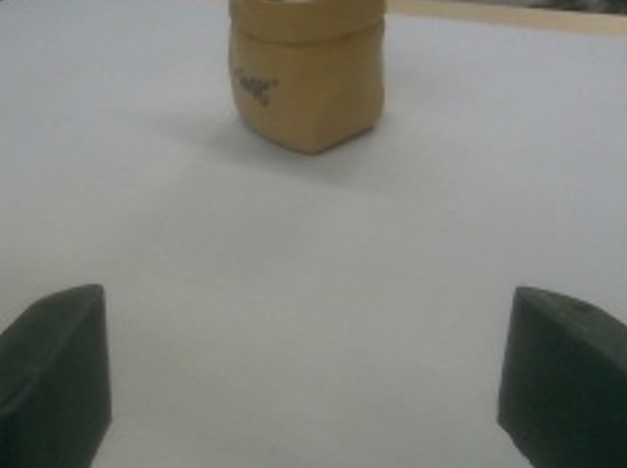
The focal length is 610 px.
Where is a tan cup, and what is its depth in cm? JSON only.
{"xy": [307, 45], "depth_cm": 27.2}
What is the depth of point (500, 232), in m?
0.251
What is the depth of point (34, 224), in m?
0.296
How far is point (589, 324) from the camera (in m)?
0.083
